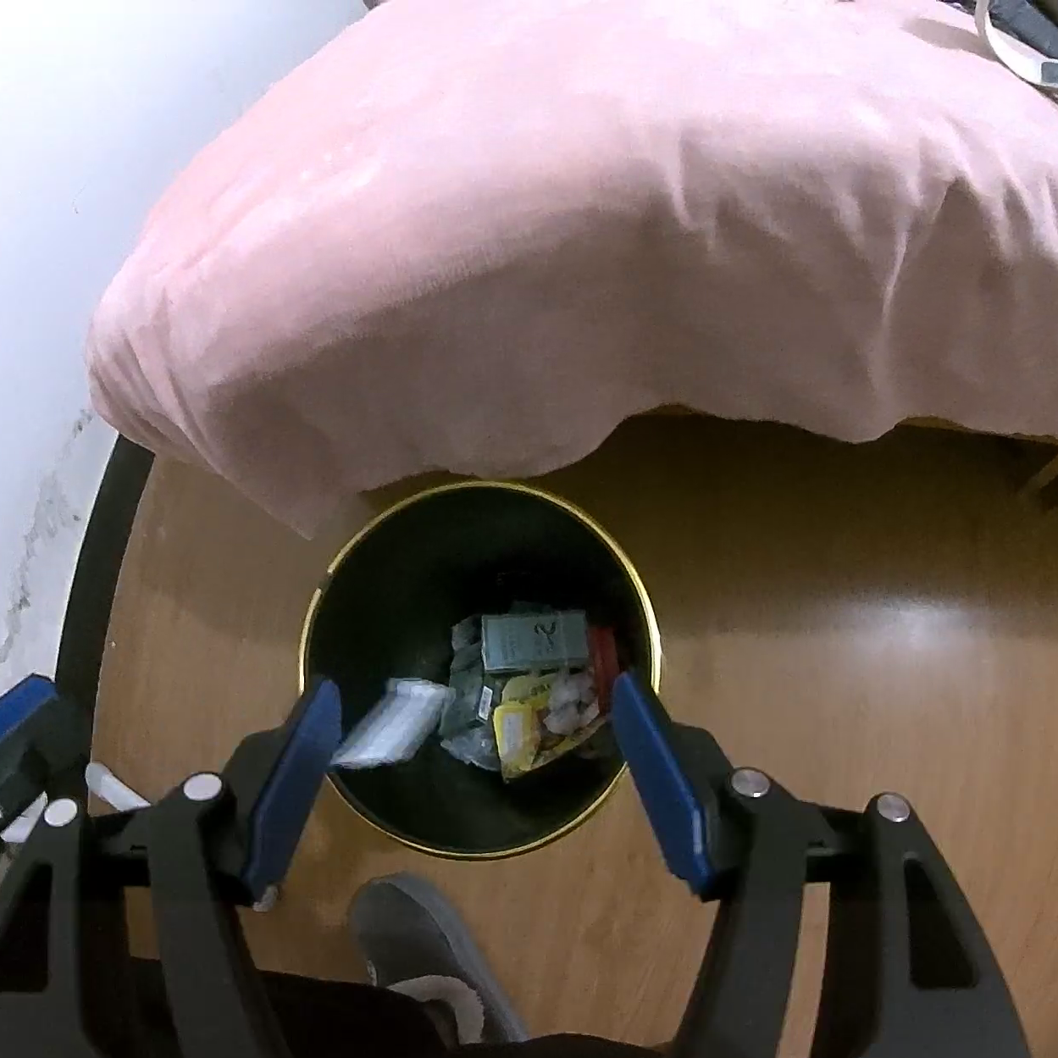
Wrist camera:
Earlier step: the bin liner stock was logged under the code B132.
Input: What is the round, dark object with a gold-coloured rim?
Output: A trash bin
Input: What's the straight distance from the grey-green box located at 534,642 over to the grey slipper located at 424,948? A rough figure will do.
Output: Approximately 366 millimetres.
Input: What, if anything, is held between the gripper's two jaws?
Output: The gripper doesn't appear to be gripping anything, as its jaws are wide open.
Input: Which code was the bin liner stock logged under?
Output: B132
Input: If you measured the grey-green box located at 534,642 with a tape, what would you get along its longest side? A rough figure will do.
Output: Probably 102 millimetres.
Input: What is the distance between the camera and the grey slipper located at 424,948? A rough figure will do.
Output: I'd estimate 448 millimetres.
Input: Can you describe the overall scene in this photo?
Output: A gripper with open jaws is seen from above over a round, dark bin with rubbish inside, standing on a wood-look floor. Behind the bin is a bed-like piece of furniture draped in a pink cover, with a white wall to the left. A person's foot in grey footwear is visible near the bottom.
